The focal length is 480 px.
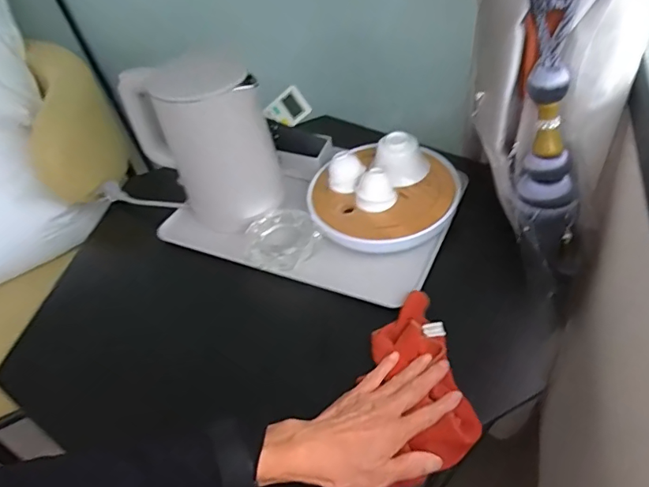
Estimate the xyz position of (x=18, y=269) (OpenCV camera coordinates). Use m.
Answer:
(-0.586, 0.050, 1.029)

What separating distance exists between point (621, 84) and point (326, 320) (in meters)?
0.435

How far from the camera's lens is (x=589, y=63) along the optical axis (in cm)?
44.4

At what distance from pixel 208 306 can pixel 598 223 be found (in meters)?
0.541

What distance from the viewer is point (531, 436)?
93.0cm

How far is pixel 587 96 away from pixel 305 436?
0.433 m

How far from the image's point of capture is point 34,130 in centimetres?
99.8

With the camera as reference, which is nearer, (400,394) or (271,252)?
(400,394)

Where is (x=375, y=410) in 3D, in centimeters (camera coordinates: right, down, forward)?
(4.9, 15.2, 43.6)

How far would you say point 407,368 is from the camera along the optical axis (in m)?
0.492

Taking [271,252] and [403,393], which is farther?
[271,252]

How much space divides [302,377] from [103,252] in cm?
38.6

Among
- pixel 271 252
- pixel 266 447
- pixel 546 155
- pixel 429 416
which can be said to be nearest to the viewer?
pixel 266 447

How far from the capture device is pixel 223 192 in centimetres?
76.8

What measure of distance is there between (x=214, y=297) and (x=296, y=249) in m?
0.145

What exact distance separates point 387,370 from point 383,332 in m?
0.062

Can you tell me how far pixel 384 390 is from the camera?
0.467 meters

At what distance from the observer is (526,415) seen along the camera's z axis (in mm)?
945

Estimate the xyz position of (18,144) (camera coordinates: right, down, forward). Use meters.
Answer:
(-0.573, -0.191, 1.000)

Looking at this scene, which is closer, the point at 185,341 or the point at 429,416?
the point at 429,416

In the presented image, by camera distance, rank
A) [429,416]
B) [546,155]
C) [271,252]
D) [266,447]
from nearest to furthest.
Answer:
[266,447] < [429,416] < [546,155] < [271,252]

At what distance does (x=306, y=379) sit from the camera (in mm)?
615

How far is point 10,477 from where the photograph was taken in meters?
0.352
